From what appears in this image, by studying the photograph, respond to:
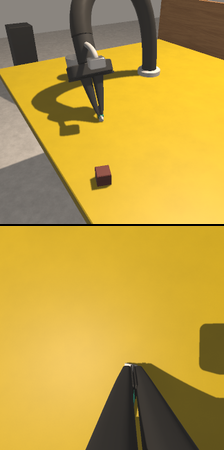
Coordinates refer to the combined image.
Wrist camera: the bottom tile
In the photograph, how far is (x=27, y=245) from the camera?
194 mm

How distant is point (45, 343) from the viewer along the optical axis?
177 millimetres

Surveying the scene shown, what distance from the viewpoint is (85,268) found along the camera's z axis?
178 mm

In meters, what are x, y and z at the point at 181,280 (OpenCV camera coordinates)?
(0.071, -0.059, 0.159)

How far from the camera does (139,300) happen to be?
164 mm

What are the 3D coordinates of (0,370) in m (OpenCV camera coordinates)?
(-0.113, 0.033, 0.182)

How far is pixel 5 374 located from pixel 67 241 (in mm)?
158

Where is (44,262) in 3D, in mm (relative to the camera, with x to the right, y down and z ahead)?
(-76, -87, 188)

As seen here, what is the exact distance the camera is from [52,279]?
0.603ft

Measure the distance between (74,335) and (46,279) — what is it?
72 mm

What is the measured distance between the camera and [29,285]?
18.8 cm

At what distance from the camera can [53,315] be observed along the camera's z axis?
179mm

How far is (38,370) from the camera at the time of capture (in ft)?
0.57

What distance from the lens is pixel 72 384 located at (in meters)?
0.17
